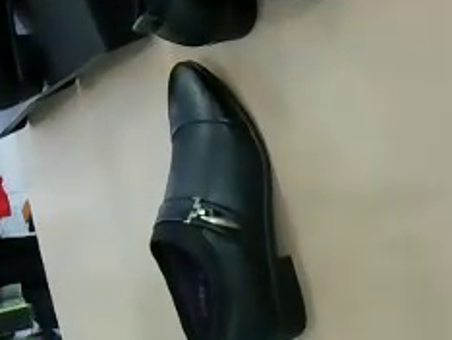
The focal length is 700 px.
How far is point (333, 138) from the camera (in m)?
0.532
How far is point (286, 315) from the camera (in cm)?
58.1
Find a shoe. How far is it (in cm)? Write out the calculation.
Position in the image: (236, 292)
Edge pixels: (155, 224), (271, 196)
Apparent size = √((271 − 155)² + (224 − 196)²) = 119 px
Physical size ≈ 10.1 cm
Distance from the camera = focal length × physical size ÷ apparent size = 700 × 10.1 ÷ 119 = 59.4 cm
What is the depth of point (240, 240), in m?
0.566
